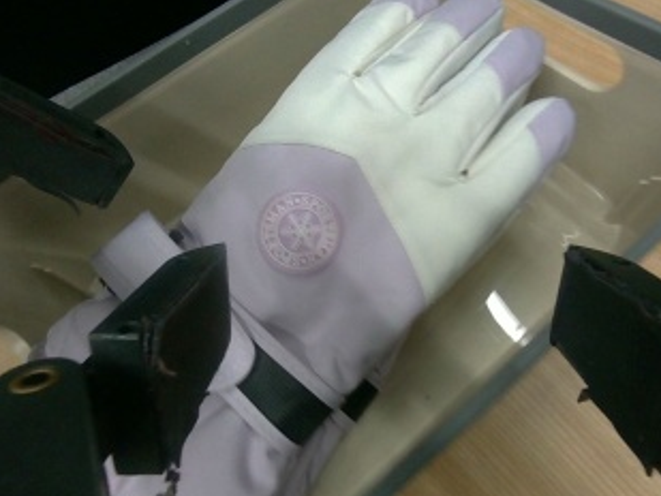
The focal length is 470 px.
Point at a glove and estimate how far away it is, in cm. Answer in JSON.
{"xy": [366, 191], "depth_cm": 16.6}
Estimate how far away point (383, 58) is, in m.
0.182
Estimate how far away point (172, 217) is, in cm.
25.6
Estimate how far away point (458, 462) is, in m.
0.193
